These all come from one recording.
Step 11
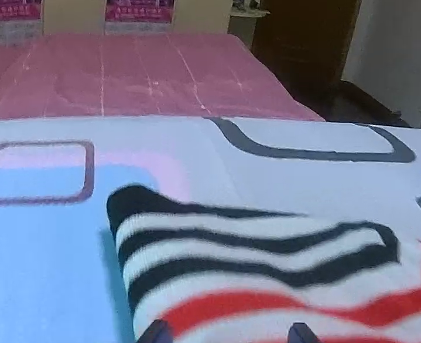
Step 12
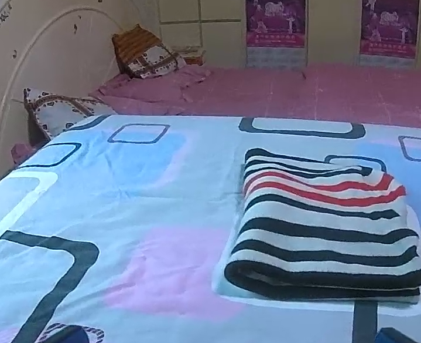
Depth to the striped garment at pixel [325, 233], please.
457mm
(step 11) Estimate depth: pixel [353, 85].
3378mm
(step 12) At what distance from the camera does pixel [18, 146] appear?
1332mm
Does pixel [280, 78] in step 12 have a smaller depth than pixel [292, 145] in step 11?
no
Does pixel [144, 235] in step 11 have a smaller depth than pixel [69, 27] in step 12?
yes
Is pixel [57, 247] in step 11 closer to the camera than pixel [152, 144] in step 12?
yes
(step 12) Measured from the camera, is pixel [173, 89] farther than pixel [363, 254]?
yes
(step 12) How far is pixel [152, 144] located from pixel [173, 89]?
1244mm
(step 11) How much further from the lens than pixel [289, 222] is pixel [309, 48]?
2907mm
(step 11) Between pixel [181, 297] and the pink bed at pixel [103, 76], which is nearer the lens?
pixel [181, 297]
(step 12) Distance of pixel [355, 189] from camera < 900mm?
yes
